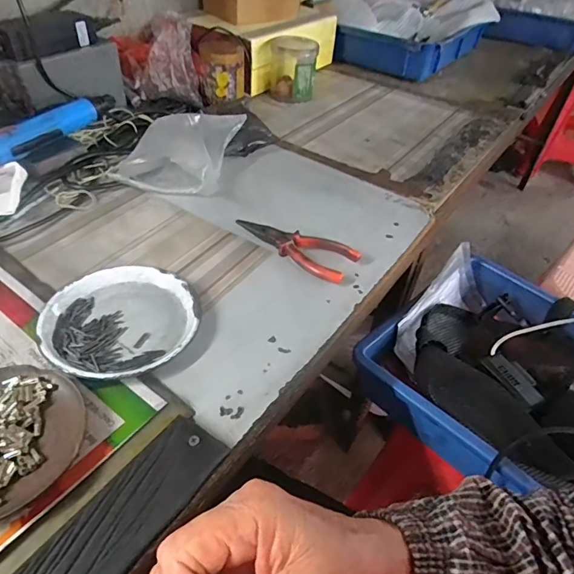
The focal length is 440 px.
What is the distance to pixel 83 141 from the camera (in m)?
0.626

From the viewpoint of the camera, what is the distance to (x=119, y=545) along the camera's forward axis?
0.269m

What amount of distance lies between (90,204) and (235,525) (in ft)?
1.501

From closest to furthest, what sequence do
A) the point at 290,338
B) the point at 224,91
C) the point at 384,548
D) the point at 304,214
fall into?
1. the point at 384,548
2. the point at 290,338
3. the point at 304,214
4. the point at 224,91

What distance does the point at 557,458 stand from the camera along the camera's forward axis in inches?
18.19

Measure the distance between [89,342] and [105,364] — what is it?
0.029 metres

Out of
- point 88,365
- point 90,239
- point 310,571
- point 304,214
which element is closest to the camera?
point 310,571

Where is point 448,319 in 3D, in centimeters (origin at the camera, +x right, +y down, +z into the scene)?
(22.7, 4.6, 62.5)

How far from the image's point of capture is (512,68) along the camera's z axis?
115.2 cm

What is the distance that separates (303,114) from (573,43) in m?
1.114

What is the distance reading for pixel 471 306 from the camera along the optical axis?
684mm

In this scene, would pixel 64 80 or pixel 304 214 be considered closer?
pixel 304 214

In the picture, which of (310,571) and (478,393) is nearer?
(310,571)

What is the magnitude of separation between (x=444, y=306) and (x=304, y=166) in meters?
0.284

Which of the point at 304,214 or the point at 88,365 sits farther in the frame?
the point at 304,214

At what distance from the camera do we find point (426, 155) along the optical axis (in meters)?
0.716

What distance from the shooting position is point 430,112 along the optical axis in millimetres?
875

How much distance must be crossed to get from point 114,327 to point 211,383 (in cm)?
10.4

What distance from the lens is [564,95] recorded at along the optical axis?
1992 mm

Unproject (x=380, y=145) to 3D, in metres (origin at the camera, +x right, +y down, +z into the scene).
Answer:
(0.157, -0.238, 0.746)

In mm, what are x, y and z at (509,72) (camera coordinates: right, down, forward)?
(577, -557, 1152)

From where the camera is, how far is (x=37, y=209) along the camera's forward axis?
522 mm

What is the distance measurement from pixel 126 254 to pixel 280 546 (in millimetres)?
362
